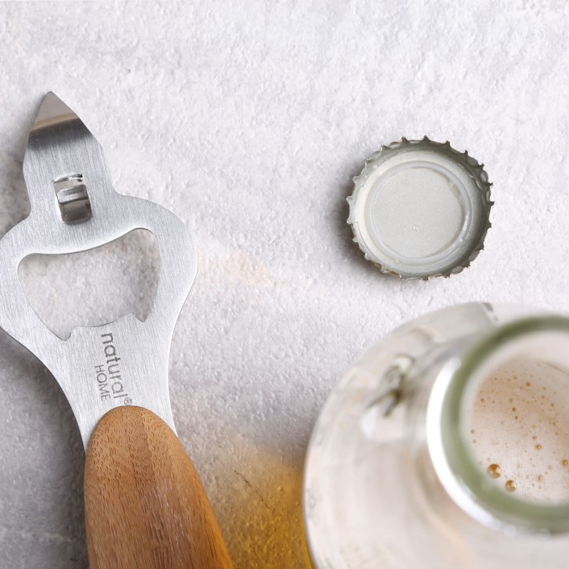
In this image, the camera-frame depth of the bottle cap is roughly 276 millimeters.
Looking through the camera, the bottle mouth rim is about 173 millimeters away.
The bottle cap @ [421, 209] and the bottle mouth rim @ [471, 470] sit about 115 millimeters from each other.
